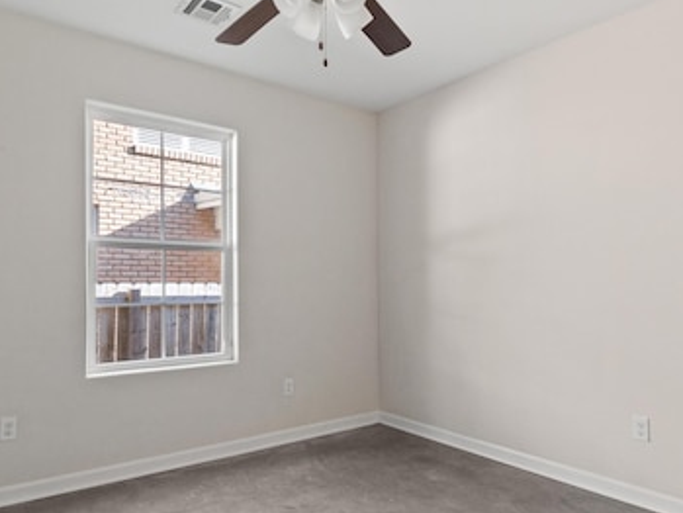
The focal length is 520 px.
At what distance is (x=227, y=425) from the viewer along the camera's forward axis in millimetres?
3501

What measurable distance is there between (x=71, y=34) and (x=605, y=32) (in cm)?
302

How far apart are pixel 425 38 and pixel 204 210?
1.81 meters

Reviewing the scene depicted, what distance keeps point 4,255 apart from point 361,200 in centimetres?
257

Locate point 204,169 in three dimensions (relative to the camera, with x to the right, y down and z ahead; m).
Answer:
(-0.95, -0.59, 3.65)

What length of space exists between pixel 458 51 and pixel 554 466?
104 inches

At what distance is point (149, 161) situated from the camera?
134 inches

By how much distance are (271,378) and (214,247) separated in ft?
3.38

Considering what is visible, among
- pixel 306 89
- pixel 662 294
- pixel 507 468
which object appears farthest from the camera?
pixel 306 89

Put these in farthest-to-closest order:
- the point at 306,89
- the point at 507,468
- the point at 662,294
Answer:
the point at 306,89, the point at 507,468, the point at 662,294

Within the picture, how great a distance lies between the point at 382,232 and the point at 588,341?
193 centimetres

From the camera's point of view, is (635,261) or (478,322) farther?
(478,322)

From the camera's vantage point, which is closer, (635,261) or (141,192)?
(635,261)

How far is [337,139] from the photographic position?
426cm

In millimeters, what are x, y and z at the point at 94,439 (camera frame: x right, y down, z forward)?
(-1445, 1080, 2970)

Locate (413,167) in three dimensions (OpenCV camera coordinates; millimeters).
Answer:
(575, -691, 4166)

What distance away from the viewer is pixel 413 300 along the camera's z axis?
161 inches

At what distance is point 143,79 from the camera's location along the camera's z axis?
3310mm

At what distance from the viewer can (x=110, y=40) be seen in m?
3.20

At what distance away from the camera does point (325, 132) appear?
4196 mm

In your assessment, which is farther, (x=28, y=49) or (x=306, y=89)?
(x=306, y=89)

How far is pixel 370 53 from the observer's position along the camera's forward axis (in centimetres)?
337

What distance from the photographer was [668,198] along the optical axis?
269 cm
